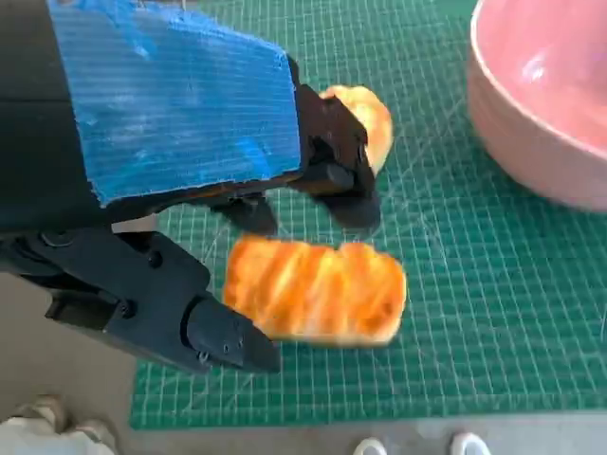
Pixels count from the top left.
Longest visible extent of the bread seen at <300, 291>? 10.5 cm
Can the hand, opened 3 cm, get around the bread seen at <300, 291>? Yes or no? no
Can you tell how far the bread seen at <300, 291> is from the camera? 21.2 cm
